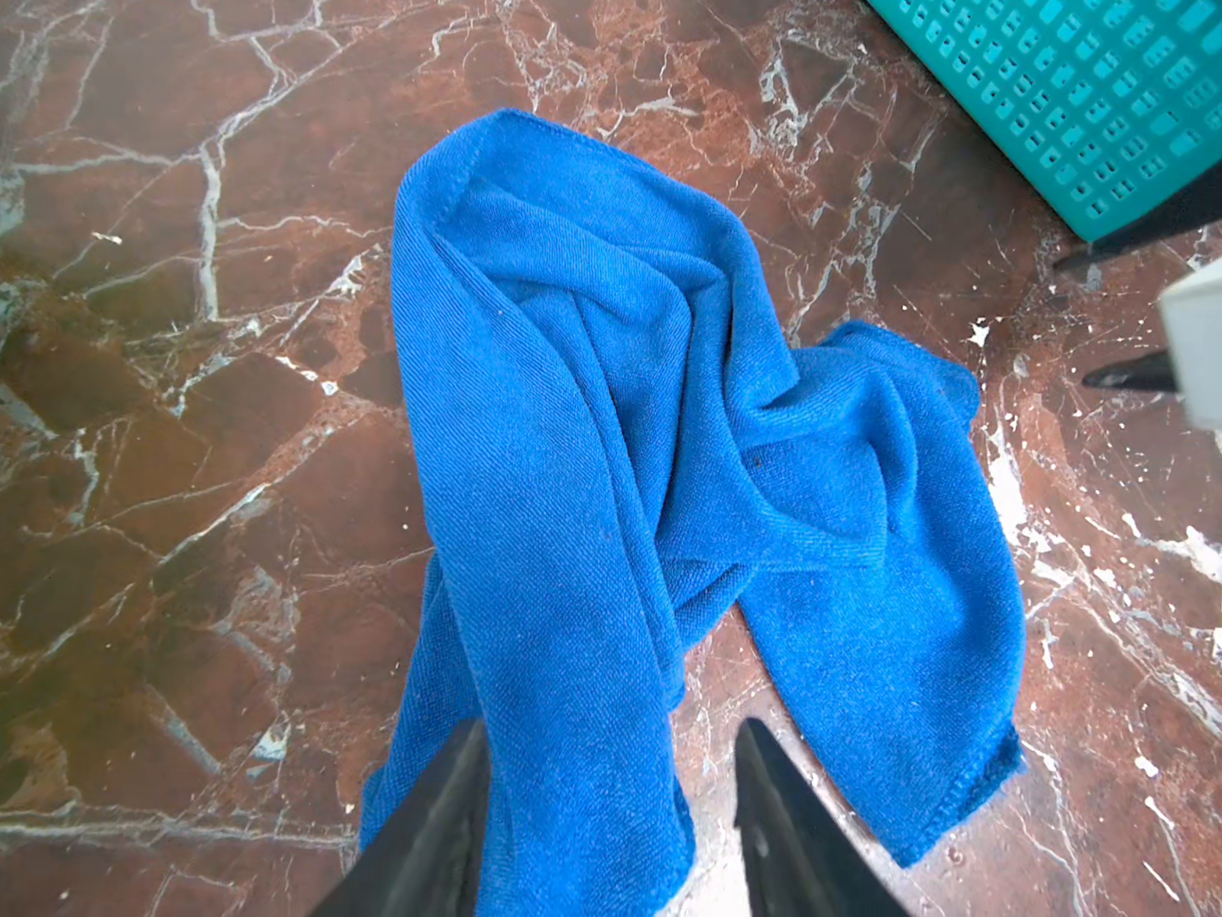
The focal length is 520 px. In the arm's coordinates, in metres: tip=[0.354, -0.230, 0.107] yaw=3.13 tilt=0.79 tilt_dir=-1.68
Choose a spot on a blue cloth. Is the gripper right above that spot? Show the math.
Blue cloth: at (660, 466)
Where the gripper would land: (590, 710)
Offset right in the image: about 0.026 m
Offset up in the image: about 0.074 m
Image right, in the arm's axes = (cos(yaw), sin(yaw)) = (cos(3.13), sin(3.13)) = (-1.000, 0.012)
Image up, in the arm's axes = (-sin(yaw), cos(yaw)) = (-0.012, -1.000)
Move = offset right * image right + offset up * image up = 0.026 * (-1.000, 0.012) + 0.074 * (-0.012, -1.000) = (-0.027, -0.074) m
Goal = tip + move = (0.354, -0.230) + (-0.027, -0.074) = (0.327, -0.304) m
Distance to move = sqrt((-0.027)^2 + (-0.074)^2) = 0.079 m
Lined up (within 0.02 m)? 0.079 >= 0.02, so no
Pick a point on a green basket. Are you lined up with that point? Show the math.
Green basket: at (1113, 93)
Where the gripper would land: (590, 710)
Offset right in the image: about 0.215 m
Offset up in the image: about 0.219 m
Image right, in the arm's axes = (cos(yaw), sin(yaw)) = (cos(3.13), sin(3.13)) = (-1.000, 0.012)
Image up, in the arm's axes = (-sin(yaw), cos(yaw)) = (-0.012, -1.000)
Move = offset right * image right + offset up * image up = 0.215 * (-1.000, 0.012) + 0.219 * (-0.012, -1.000) = (-0.218, -0.216) m
Goal = tip + move = (0.354, -0.230) + (-0.218, -0.216) = (0.136, -0.446) m
Distance to move = sqrt((-0.218)^2 + (-0.216)^2) = 0.307 m
Lined up (within 0.02 m)? 0.307 >= 0.02, so no
